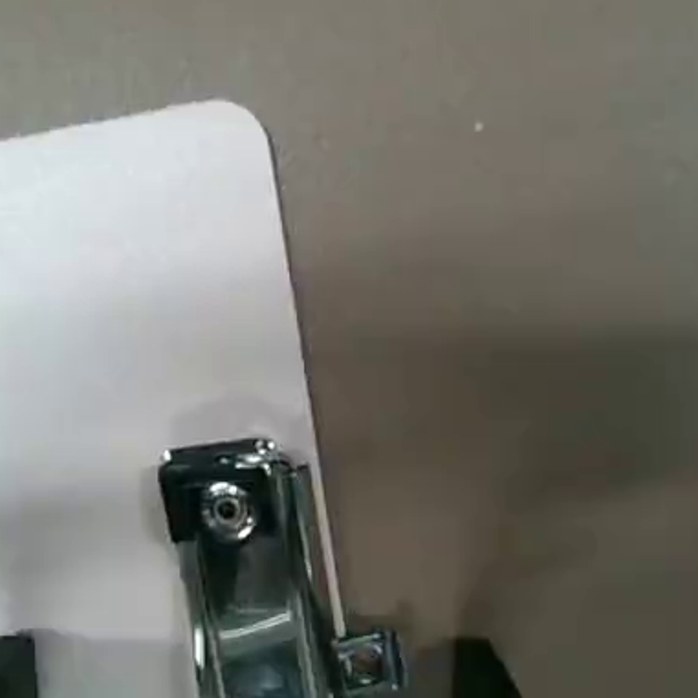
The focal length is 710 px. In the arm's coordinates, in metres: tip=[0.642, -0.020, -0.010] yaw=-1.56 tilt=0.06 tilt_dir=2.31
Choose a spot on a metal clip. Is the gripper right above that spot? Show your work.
Metal clip: at (266, 645)
Where the gripper would land: (249, 649)
Gap right in the picture ≈ 0.005 m
Gap up in the picture ≈ 0.012 m
Picture right, in the arm's axes = (cos(yaw), sin(yaw)) = (cos(-1.56), sin(-1.56)) = (0.011, -1.000)
Picture up, in the arm's axes = (-sin(yaw), cos(yaw)) = (1.000, 0.011)
Move = gap right × picture right + gap up × picture up = 0.005 × (0.011, -1.000) + 0.012 × (1.000, 0.011) = (0.012, -0.005) m
Goal = tip + move = (0.642, -0.020) + (0.012, -0.005) = (0.654, -0.025) m
Length of the move = √(0.012² + (-0.005)²) = 0.013 m
Lined up (within 0.02 m)? 0.013 < 0.02, so yes
